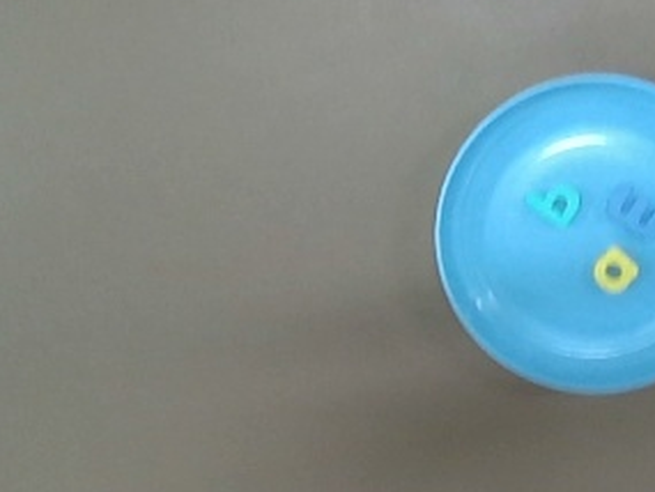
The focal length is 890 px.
Q1. So how far away from us is pixel <375, 12> in this picture, in cm? A rough figure will do.
A1. 56

Q2. What's the camera's distance to pixel <325, 283>, in cm? A rough figure will do.
A2. 60

Q3. What's the distance to pixel <571, 258> from the camera position, in cm? A rough figure will do.
A3. 55

Q4. For this image, determine the depth of pixel <552, 283>. I need it in cm. A rough figure will do.
A4. 56

Q5. Say the depth of pixel <502, 254>. I need it in cm. A rough figure will do.
A5. 56

Q6. How much distance separates the camera from pixel <332, 403>, in cm? A rough figure will do.
A6. 61

